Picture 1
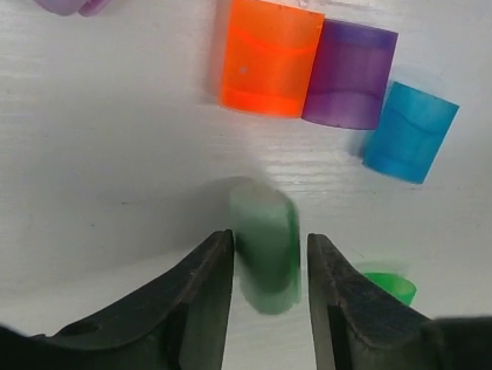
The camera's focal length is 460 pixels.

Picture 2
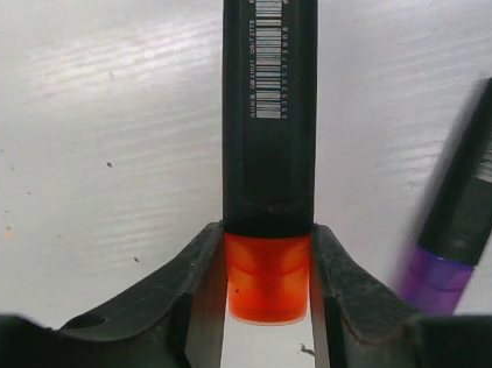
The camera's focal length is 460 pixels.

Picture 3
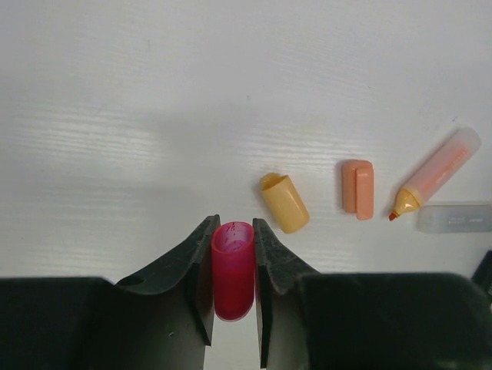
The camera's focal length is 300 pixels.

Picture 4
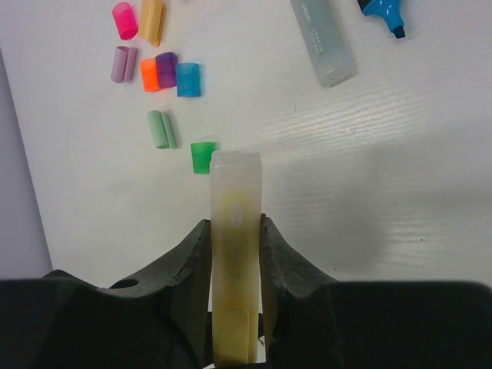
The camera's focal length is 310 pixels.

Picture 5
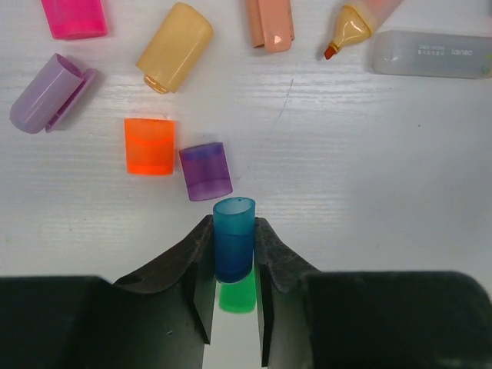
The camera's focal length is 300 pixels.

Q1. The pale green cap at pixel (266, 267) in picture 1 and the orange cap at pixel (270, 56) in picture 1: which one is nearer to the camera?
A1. the orange cap

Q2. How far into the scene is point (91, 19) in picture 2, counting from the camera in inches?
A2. 7.1 inches

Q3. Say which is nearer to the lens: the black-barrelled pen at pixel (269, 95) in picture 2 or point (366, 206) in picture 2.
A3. the black-barrelled pen at pixel (269, 95) in picture 2

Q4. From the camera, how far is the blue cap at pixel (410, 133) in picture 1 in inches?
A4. 5.8 inches

